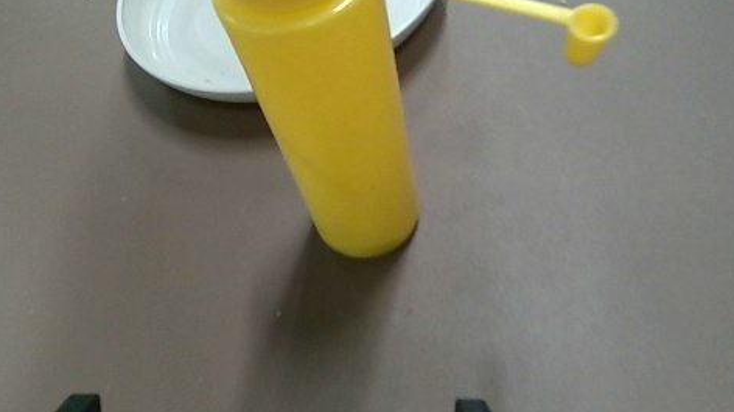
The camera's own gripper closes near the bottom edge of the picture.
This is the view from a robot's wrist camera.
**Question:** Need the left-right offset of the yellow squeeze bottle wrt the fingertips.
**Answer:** It comes to 0.6 cm right.

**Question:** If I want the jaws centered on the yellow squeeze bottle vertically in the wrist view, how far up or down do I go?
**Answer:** Shift 10.4 cm up to line up.

